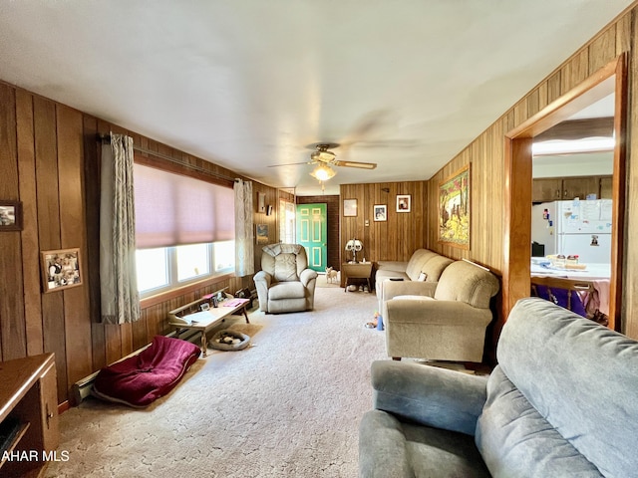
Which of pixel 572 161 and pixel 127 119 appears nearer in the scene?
pixel 127 119

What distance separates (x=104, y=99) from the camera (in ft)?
6.30

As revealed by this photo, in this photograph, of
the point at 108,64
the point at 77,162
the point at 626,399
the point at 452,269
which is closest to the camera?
the point at 626,399

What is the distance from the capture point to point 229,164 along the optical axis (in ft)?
13.0

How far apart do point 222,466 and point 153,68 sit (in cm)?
228

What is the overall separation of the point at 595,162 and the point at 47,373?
673 centimetres

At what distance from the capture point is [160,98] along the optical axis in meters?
1.92

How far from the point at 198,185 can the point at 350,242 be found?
3320 mm

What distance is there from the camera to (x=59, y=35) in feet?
4.17

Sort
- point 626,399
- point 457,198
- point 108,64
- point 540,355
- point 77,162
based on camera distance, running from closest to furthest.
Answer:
point 626,399 → point 540,355 → point 108,64 → point 77,162 → point 457,198

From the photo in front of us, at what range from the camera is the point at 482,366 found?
254cm

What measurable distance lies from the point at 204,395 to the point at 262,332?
4.33 feet

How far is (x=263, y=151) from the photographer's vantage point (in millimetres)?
3291

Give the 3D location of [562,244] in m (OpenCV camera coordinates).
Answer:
(3.57, 0.08, 3.95)

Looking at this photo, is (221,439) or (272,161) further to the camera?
(272,161)

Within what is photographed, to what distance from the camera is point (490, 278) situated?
238 cm

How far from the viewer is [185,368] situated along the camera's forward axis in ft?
8.09

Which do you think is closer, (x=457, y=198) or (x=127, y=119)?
(x=127, y=119)

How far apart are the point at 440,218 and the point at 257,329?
3.38 m

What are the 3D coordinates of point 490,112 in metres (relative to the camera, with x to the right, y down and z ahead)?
(1.44, -1.06, 2.26)

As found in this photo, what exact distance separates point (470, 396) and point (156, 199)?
312cm

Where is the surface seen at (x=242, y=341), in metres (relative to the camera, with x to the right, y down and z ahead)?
(-0.85, 1.14, 3.02)

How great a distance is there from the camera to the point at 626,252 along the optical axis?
1262mm
